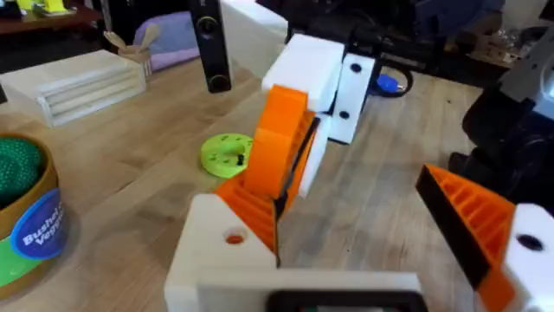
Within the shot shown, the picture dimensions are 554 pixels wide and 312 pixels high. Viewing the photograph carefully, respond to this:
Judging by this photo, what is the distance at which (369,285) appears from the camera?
0.282 feet

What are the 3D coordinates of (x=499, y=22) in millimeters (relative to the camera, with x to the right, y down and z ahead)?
(1212, -735, 1702)

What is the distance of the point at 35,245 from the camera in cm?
26.5

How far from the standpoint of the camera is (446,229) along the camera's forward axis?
0.147m

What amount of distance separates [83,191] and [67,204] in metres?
0.024

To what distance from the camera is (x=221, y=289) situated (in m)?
0.090

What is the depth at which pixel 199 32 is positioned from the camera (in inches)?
11.41

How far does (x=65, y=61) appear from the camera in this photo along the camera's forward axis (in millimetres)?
563

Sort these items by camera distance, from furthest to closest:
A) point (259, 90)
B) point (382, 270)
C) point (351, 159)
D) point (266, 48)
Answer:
point (259, 90), point (351, 159), point (382, 270), point (266, 48)

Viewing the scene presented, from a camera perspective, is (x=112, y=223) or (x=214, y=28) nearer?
(x=214, y=28)

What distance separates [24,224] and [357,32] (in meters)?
0.284

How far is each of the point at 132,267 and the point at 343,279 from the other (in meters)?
0.285

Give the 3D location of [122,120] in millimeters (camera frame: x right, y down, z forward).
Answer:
(-251, -63, 520)

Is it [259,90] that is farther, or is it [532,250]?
[259,90]

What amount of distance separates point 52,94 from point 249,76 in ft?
1.241

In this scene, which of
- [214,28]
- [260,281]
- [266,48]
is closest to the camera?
[260,281]

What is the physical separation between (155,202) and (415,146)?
1.411 feet

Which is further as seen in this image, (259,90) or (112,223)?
(259,90)

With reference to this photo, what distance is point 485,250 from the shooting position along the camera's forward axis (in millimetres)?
119

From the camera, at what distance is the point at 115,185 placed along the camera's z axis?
401 millimetres

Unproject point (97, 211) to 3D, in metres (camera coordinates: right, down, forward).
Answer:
(-0.205, 0.060, 0.364)

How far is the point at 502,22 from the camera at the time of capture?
1716 mm

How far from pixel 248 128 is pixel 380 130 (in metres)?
0.245
